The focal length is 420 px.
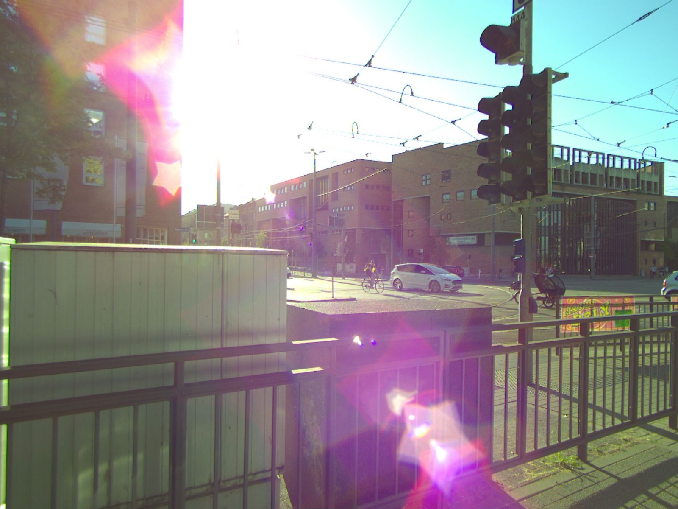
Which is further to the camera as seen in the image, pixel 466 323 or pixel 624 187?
pixel 624 187

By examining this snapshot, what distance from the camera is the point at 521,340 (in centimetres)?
879

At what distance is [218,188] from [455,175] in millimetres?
46352

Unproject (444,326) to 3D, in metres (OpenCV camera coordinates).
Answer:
(2.57, 1.69, 10.29)

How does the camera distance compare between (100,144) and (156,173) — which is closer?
(100,144)

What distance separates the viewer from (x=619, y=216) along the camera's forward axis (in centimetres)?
7089

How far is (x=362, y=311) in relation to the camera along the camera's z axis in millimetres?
12870

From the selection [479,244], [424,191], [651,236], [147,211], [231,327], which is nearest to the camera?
[231,327]

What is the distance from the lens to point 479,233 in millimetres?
73602

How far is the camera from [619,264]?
70.8 meters

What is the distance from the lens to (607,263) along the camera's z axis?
226ft

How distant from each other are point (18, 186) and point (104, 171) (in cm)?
449

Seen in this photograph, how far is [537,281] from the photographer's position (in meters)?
17.0

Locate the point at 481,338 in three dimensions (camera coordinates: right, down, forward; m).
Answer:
(2.91, 1.67, 8.72)

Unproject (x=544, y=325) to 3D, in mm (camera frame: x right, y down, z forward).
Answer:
(5200, 1730, 10831)

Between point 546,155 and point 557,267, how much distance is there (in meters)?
69.5

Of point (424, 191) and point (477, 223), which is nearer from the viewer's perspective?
point (477, 223)

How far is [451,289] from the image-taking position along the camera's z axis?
940 inches

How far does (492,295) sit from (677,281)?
23.6 ft

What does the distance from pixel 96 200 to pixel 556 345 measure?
25559 mm

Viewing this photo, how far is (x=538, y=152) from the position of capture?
15.1ft

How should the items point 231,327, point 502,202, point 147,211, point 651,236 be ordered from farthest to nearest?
point 651,236 > point 147,211 > point 231,327 > point 502,202

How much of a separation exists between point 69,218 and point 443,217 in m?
56.6
